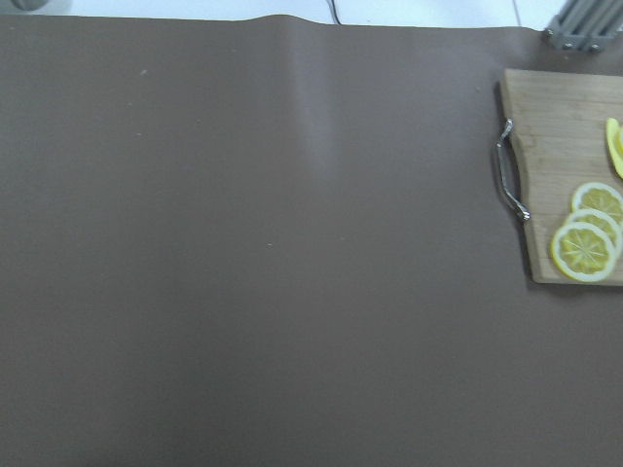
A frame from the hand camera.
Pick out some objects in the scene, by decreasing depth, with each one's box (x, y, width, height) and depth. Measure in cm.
1. wooden cutting board: [500, 69, 123, 214]; 47.8 cm
2. yellow lemon slice: [571, 182, 52, 44]; 45.1 cm
3. yellow lemon slice: [550, 222, 67, 60]; 42.5 cm

